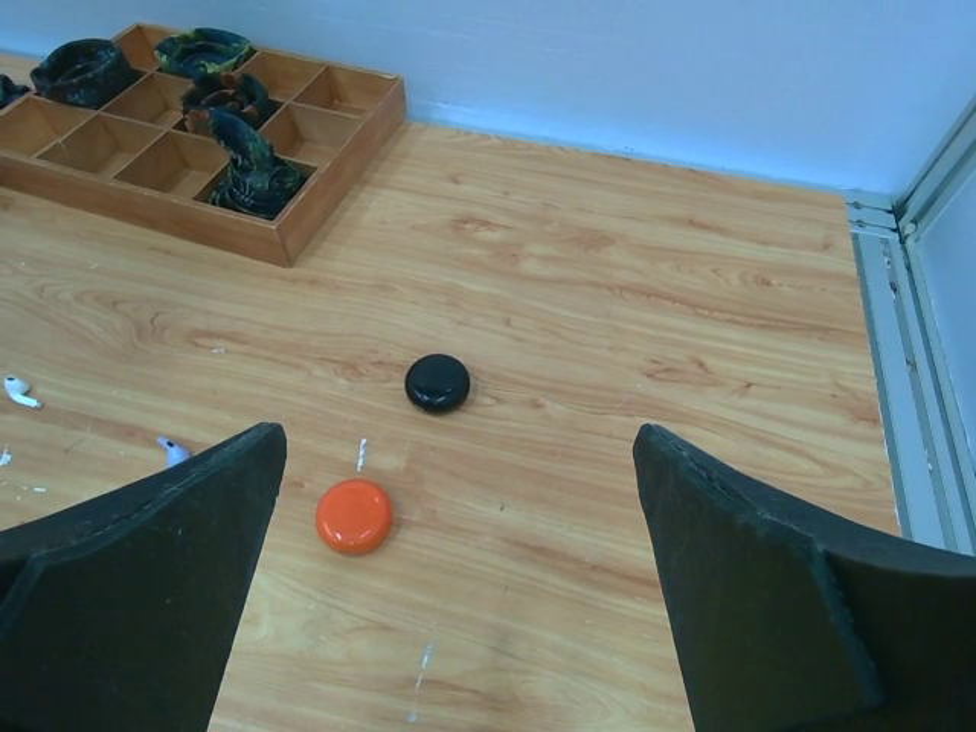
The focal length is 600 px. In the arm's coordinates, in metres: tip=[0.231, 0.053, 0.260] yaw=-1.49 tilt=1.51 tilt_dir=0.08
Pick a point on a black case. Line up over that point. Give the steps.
Black case: pixel (438, 382)
Where the gripper would land: (459, 651)
Gap right in the picture ≈ -0.021 m
Gap up in the picture ≈ 0.180 m
Picture right, in the arm's axes = (cos(yaw), sin(yaw)) = (cos(-1.49), sin(-1.49)) = (0.081, -0.997)
Picture up, in the arm's axes = (-sin(yaw), cos(yaw)) = (0.997, 0.081)
Move = gap right × picture right + gap up × picture up = -0.021 × (0.081, -0.997) + 0.180 × (0.997, 0.081) = (0.178, 0.036) m
Target = tip + move = (0.231, 0.053) + (0.178, 0.036) = (0.409, 0.089) m
Distance to move = √(0.178² + 0.036²) = 0.182 m
Lined up before moving (within 0.02 m)? 0.182 ≥ 0.02, so no
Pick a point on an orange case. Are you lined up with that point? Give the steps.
Orange case: pixel (354, 516)
Where the gripper would land: (459, 651)
Gap right in the picture ≈ -0.069 m
Gap up in the picture ≈ 0.075 m
Picture right, in the arm's axes = (cos(yaw), sin(yaw)) = (cos(-1.49), sin(-1.49)) = (0.081, -0.997)
Picture up, in the arm's axes = (-sin(yaw), cos(yaw)) = (0.997, 0.081)
Move = gap right × picture right + gap up × picture up = -0.069 × (0.081, -0.997) + 0.075 × (0.997, 0.081) = (0.069, 0.075) m
Target = tip + move = (0.231, 0.053) + (0.069, 0.075) = (0.300, 0.128) m
Distance to move = √(0.069² + 0.075²) = 0.102 m
Lined up (within 0.02 m)? 0.102 ≥ 0.02, so no
